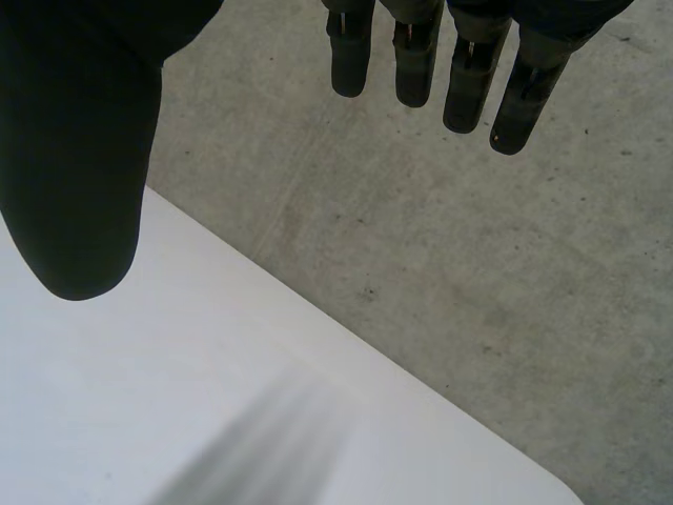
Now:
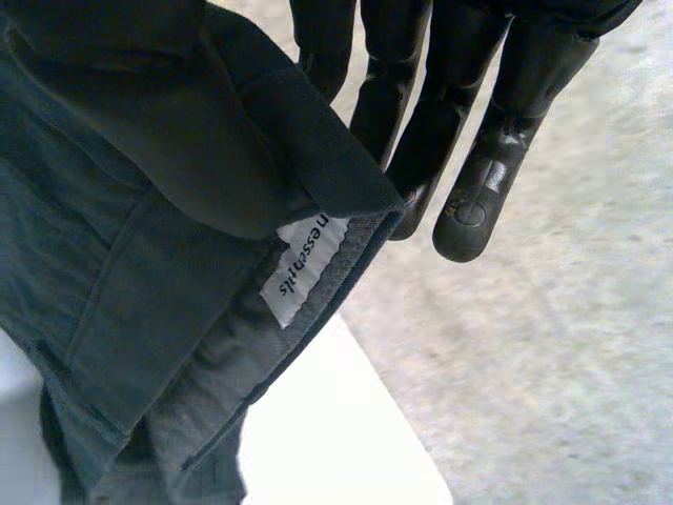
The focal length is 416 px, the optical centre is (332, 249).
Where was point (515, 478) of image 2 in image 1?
[629, 441]
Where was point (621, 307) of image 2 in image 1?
[647, 222]
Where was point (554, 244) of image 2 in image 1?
[553, 190]
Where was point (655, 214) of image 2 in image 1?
[633, 122]
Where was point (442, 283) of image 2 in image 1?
[464, 274]
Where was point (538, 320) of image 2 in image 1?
[573, 269]
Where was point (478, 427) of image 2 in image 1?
[566, 403]
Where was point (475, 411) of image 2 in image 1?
[555, 388]
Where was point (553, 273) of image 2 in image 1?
[565, 217]
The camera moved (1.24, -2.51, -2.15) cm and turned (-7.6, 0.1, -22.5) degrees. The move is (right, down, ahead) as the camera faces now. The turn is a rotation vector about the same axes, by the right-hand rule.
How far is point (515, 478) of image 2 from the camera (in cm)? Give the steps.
Same point in image 1: (629, 441)
Lens distortion: small
Corrected for the turn = (629, 441) rotated by (7.6, -0.1, 22.5) degrees = (529, 469)
Parallax in x = 529 − 515 = 14 px
Pixels from centre = 529 − 332 = 197 px
Depth = (focal length × move right − pixels from centre × move ahead) / parallax = (416 × 1.24 − 197 × (-2.15)) / 14 = (515.84 − (-423.55)) / 14 = 939.39 / 14 = 67.1 cm
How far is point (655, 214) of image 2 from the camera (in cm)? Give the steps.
Same point in image 1: (633, 122)
Lens distortion: small
Corrected for the turn = (633, 122) rotated by (7.6, -0.1, 22.5) degrees = (678, 192)
Parallax in x = 678 − 655 = 23 px
Pixels from centre = 678 − 332 = 346 px
Depth = (focal length × move right − pixels from centre × move ahead) / parallax = (416 × 1.24 − 346 × (-2.15)) / 23 = (515.84 − (-743.9)) / 23 = 1259.74 / 23 = 54.8 cm
